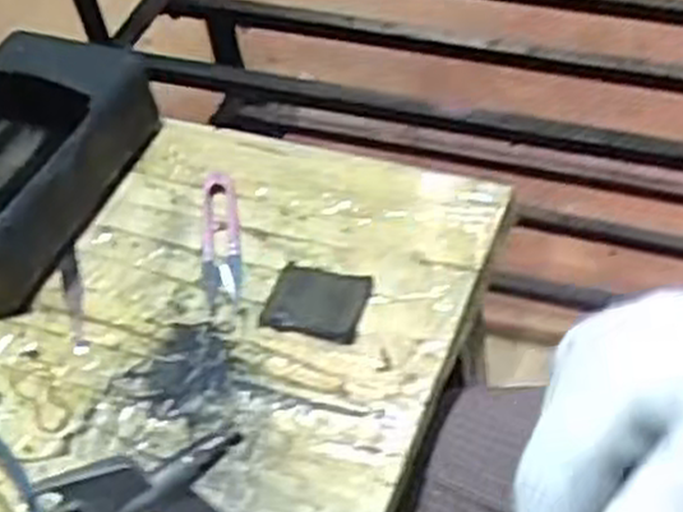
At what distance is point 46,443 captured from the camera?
0.512 m

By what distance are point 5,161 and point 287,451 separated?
293mm

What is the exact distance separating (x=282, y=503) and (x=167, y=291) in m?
0.162

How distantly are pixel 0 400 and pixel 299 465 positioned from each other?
17.7cm

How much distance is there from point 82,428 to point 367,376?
156mm

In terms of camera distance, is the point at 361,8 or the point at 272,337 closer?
the point at 272,337

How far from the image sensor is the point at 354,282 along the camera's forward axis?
1.799ft

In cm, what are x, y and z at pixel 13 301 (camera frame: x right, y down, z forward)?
(-19.2, 2.8, 56.6)

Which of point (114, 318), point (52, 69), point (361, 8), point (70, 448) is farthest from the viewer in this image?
point (361, 8)

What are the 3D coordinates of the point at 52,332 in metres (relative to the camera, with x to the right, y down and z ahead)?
(-0.168, 0.045, 0.560)

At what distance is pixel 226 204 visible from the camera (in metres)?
0.610

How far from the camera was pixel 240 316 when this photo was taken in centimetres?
55.3

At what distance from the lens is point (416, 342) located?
0.521 meters

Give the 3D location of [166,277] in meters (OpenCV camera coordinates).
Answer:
(-0.106, 0.014, 0.582)

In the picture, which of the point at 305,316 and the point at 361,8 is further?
the point at 361,8

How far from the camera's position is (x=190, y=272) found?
582 mm

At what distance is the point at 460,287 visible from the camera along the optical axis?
0.544m

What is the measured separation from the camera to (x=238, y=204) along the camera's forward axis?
609 mm

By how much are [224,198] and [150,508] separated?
10.34 inches

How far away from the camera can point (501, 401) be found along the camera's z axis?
53.9cm

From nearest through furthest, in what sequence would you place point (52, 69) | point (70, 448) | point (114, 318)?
point (70, 448) < point (114, 318) < point (52, 69)

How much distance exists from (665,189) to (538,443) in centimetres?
93.6

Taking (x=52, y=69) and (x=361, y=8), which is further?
(x=361, y=8)
